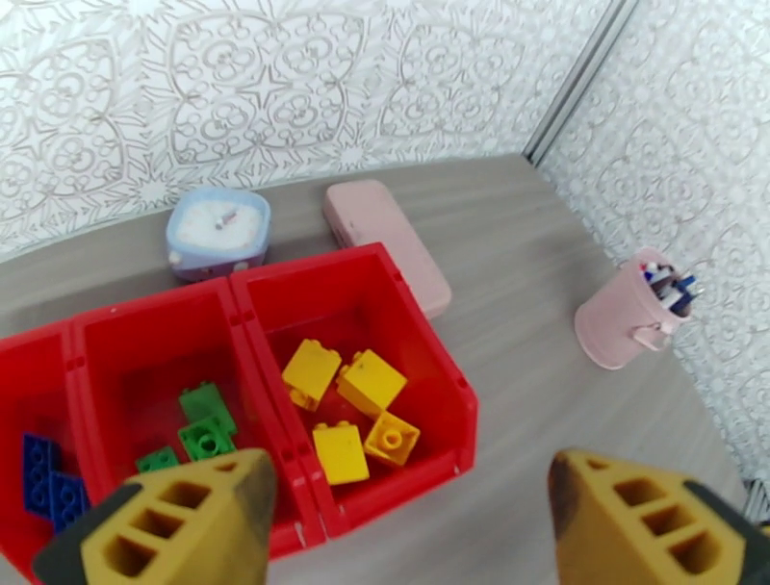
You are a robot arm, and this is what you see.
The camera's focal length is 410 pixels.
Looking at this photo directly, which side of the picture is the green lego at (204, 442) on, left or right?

left

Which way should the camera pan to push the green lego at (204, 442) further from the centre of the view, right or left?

right

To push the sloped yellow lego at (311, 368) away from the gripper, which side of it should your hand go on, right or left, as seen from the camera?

right

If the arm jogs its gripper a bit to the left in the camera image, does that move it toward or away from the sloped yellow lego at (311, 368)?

toward

